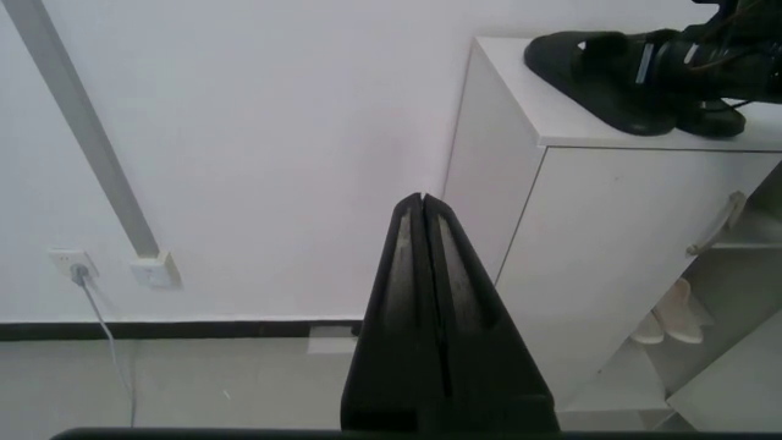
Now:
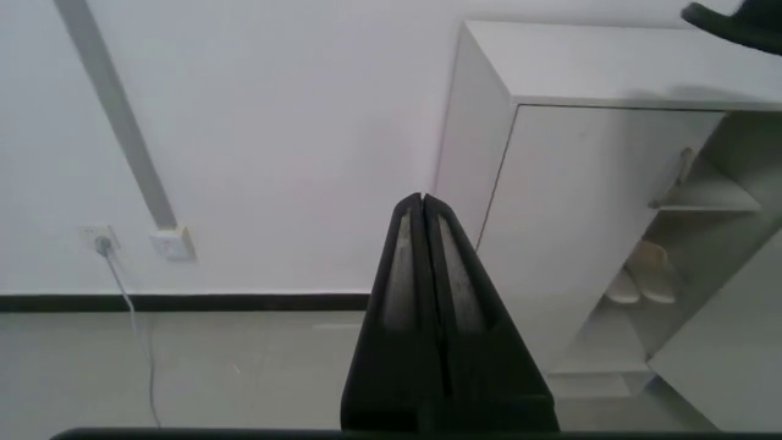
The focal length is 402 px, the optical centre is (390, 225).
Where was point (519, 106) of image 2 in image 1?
[548, 148]
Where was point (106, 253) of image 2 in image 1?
[83, 281]
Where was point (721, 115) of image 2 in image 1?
[779, 158]
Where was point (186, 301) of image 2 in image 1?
[171, 328]
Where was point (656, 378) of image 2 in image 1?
[675, 415]
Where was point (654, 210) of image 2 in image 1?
[692, 256]
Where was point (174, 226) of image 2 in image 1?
[156, 254]
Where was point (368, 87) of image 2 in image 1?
[367, 108]
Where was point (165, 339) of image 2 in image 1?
[148, 369]
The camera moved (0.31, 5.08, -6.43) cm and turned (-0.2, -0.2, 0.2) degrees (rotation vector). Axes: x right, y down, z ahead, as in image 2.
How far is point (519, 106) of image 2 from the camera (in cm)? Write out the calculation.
In image 1: (548, 148)
Lens distortion: small
Corrected for the turn = (548, 148) rotated by (0.2, 0.2, -0.2) degrees = (549, 146)
Parallax in y = 146 − 106 = 40 px
Pixels from centre = 146 − 225 = -79 px
Depth = (focal length × move down − pixels from centre × move ahead) ÷ parallax = (402 × 5.08 − (-79) × (-6.43)) ÷ 40 = (2042.16 − 507.97) ÷ 40 = 1534.19 ÷ 40 = 38.4 cm
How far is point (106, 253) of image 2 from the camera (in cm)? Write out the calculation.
In image 1: (83, 281)
Lens distortion: small
Corrected for the turn = (83, 281) rotated by (0.2, 0.2, -0.2) degrees = (86, 280)
Parallax in y = 280 − 253 = 27 px
Pixels from centre = 280 − 225 = 55 px
Depth = (focal length × move down − pixels from centre × move ahead) ÷ parallax = (402 × 5.08 − 55 × (-6.43)) ÷ 27 = (2042.16 − (-353.65)) ÷ 27 = 2395.81 ÷ 27 = 88.7 cm
